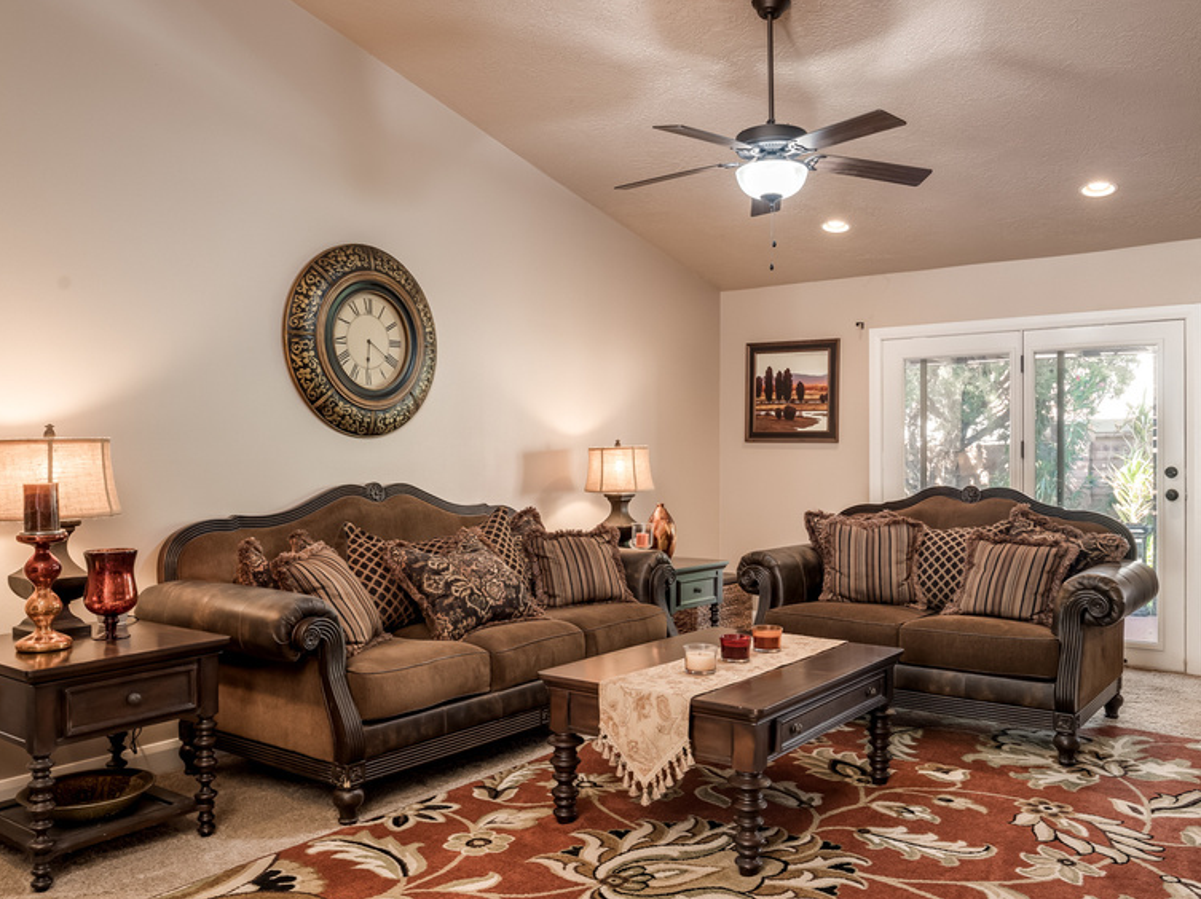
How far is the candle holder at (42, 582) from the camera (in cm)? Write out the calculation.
Endpoints: (38, 533), (43, 652)
Physical size ≈ 36.5 cm
Apparent size = sqrt((43 - 38)^2 + (652 - 533)^2) = 119 px
Focal length ≈ 1000 px
Depth = focal length * physical size / apparent size = 1000 * 36.5 / 119 = 306.7 cm
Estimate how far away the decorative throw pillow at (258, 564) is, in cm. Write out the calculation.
Endpoints: (236, 553), (315, 540)
Physical size ≈ 29.7 cm
Apparent size = sqrt((315 - 236)^2 + (553 - 540)^2) = 80 px
Depth = focal length * physical size / apparent size = 1000 * 29.7 / 80 = 371.2 cm
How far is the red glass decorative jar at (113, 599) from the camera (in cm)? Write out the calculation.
Endpoints: (110, 547), (110, 639)
Physical size ≈ 29.4 cm
Apparent size = 639 - 547 = 92 px
Depth = focal length * physical size / apparent size = 1000 * 29.4 / 92 = 319.6 cm
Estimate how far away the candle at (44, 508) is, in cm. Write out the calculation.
Endpoints: (42, 483), (42, 533)
Physical size ≈ 15.2 cm
Apparent size = 533 - 483 = 50 px
Depth = focal length * physical size / apparent size = 1000 * 15.2 / 50 = 304.0 cm
